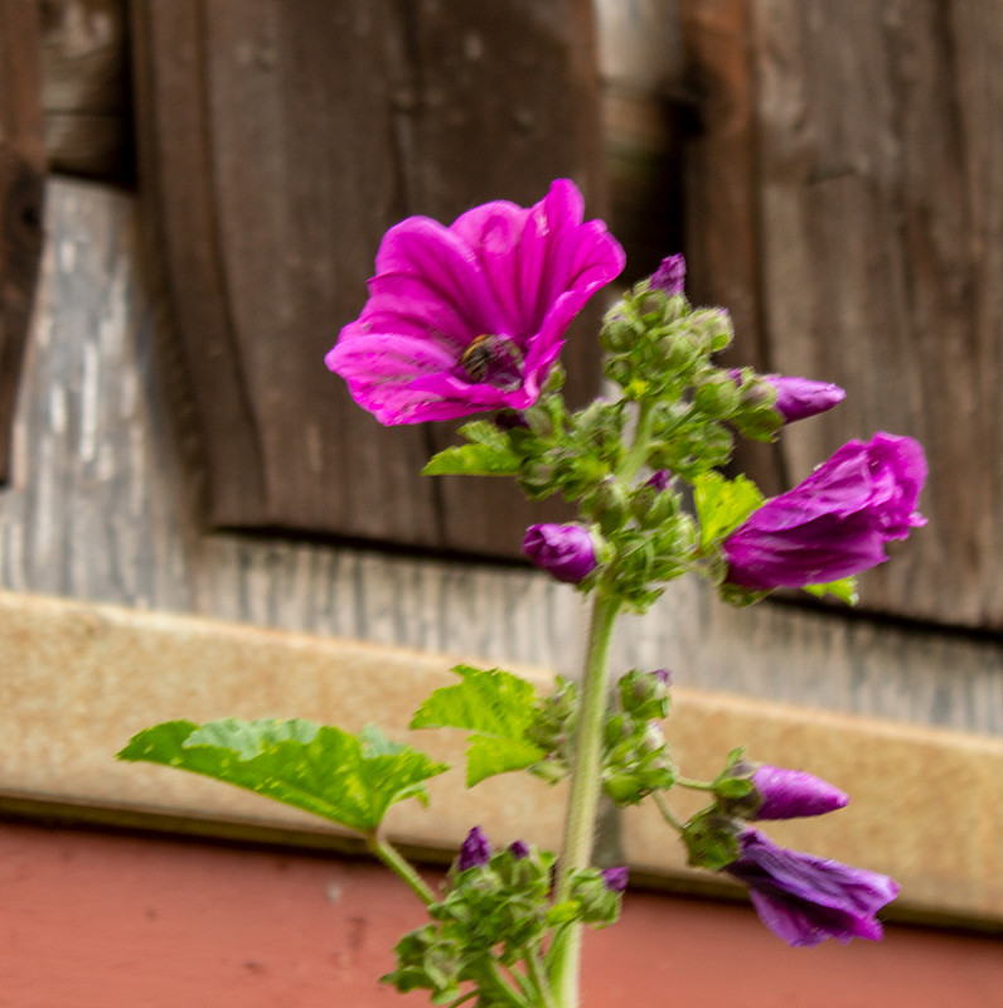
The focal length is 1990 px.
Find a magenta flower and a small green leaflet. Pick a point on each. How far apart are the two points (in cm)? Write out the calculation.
Magenta flower: pixel (473, 308), depth ≈ 31.6 cm
Small green leaflet: pixel (296, 764), depth ≈ 30.4 cm
Offset in the image plane ≈ 7.6 cm
Depth offset = 31.6 − 30.4 = 1.2 cm
Straight-line distance = √(offset in the image plane² + depth offset²) = √(7.6² + 1.2²) = 7.7 cm
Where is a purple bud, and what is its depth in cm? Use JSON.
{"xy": [799, 395], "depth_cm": 31.0}
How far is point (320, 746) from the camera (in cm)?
30.3
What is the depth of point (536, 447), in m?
0.31
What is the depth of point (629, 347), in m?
0.31
